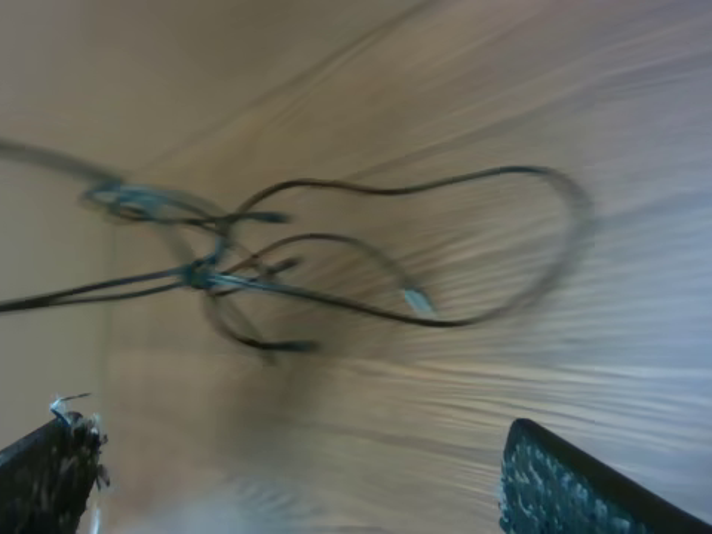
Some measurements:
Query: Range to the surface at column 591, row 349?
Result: 38.0 centimetres
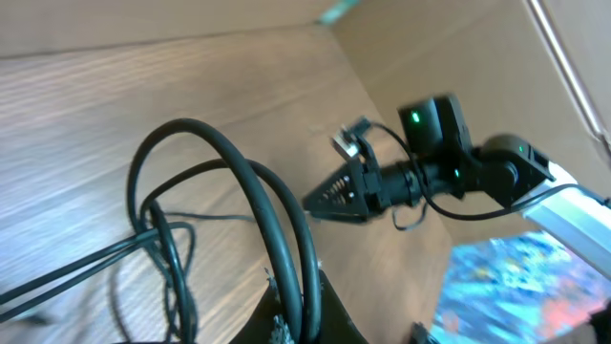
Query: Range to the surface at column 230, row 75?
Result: 57.9 centimetres
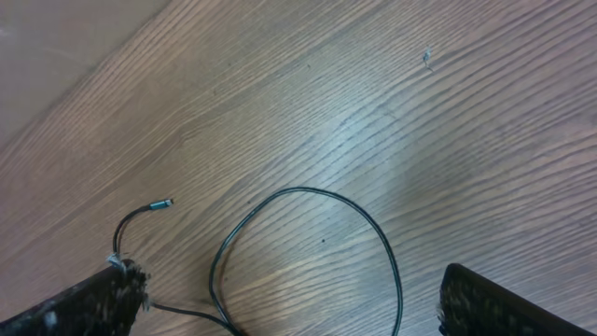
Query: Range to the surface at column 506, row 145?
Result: 29.7 centimetres
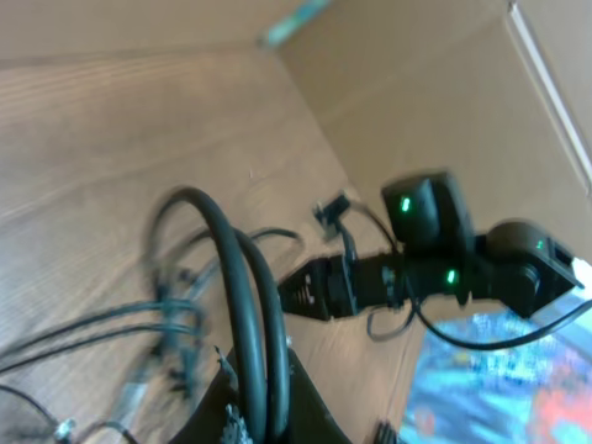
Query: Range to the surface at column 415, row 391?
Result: 124.4 centimetres
